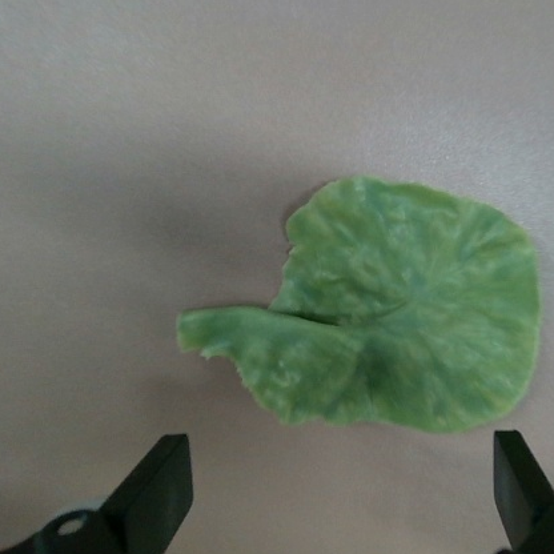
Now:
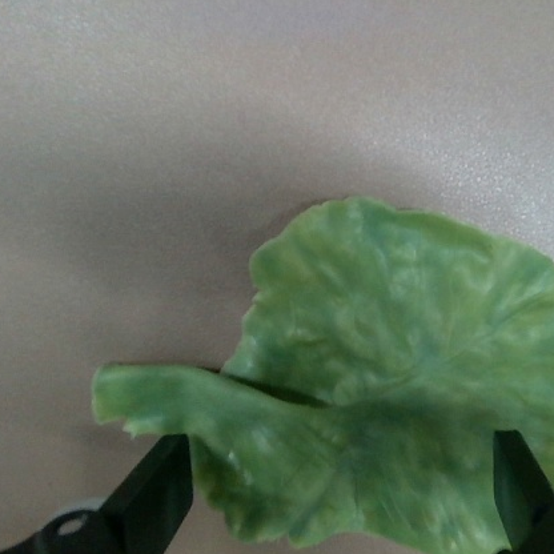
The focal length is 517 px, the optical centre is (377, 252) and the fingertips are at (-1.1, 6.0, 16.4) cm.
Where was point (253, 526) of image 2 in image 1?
[298, 412]
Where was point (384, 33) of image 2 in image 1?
[373, 56]
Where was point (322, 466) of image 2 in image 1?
[346, 365]
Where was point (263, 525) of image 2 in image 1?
[305, 411]
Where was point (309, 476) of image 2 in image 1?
[337, 373]
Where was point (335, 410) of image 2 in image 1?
[352, 330]
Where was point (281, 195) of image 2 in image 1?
[306, 177]
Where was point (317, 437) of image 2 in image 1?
[341, 349]
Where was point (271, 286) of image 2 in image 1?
[302, 242]
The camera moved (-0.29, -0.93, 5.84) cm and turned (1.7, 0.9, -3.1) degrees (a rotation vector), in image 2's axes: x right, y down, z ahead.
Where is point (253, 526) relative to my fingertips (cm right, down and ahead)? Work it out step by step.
Match in image 1: (298, 412)
Lens distortion: small
With the camera's turn undone = (298, 412) rotated by (-1.7, -0.9, 3.1) degrees = (280, 425)
Shift in y = 425 - 526 = -101 px
Pixels from centre = 425 - 252 = 173 px
Depth = (focal length * move down - pixels from centre * move ahead) / shift = (517 * (-0.93) - 173 * 5.84) / (-101) = (-480.81 - 1010.32) / (-101) = -1491.13 / (-101) = 14.8 cm
Right of the camera = (x - centre x) * depth / focal length = (253 - 377) * 14.8 / 517 = -3.5 cm
Down from the camera = (y - centre y) * depth / focal length = (526 - 252) * 14.8 / 517 = 7.8 cm
From the fingertips = (right, down, depth) - fingertips = (-3.5, 7.8, 14.8) - (-1.1, 6.0, 16.4) = (-2.4, 1.8, -1.6) cm
Between the fingers? maybe
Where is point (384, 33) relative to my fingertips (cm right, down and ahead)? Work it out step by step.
Match in image 1: (373, 56)
Lens distortion: small
With the camera's turn undone = (373, 56) rotated by (-1.7, -0.9, 3.1) degrees = (375, 73)
Shift in y = 73 - 33 = 40 px
Pixels from centre = 73 - 252 = -179 px
Depth = (focal length * move down - pixels from centre * move ahead) / shift = (517 * (-0.93) - (-179) * 5.84) / 40 = (-480.81 - (-1045.36)) / 40 = 564.55 / 40 = 14.1 cm
Right of the camera = (x - centre x) * depth / focal length = (384 - 377) * 14.1 / 517 = 0.2 cm
Down from the camera = (y - centre y) * depth / focal length = (33 - 252) * 14.1 / 517 = -6.0 cm
From the fingertips = (right, down, depth) - fingertips = (0.2, -6.0, 14.1) - (-1.1, 6.0, 16.4) = (1.3, -12.0, -2.3) cm
Between the fingers? no
